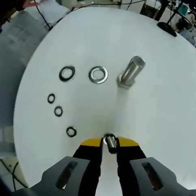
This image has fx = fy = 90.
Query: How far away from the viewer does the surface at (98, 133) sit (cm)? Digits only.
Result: 13.3
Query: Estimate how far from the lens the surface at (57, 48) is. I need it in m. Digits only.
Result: 0.176
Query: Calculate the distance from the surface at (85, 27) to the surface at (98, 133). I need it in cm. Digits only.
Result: 27.8
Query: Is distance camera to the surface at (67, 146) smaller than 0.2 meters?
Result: yes
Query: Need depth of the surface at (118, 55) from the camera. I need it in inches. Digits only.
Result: 6.5
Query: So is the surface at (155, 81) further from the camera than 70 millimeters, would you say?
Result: yes
